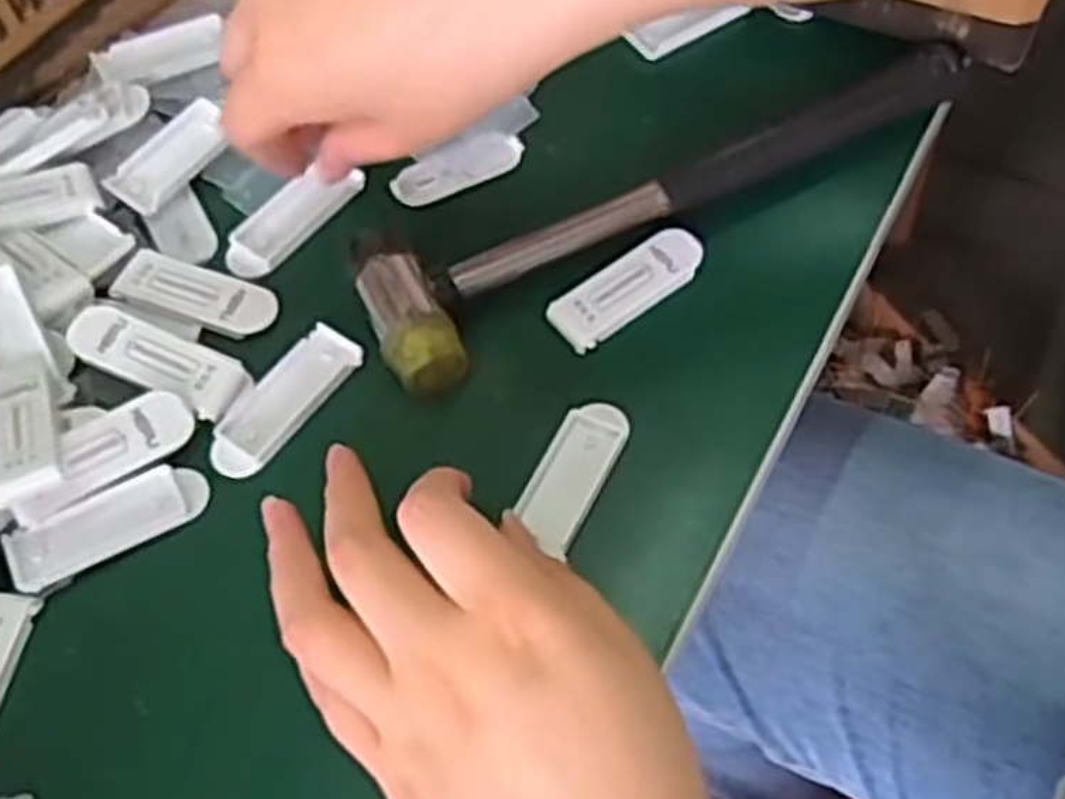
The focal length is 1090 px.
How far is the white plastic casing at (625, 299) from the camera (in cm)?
37.3
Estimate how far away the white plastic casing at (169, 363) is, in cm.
35.5
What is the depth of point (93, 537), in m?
0.329
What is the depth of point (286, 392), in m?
0.354
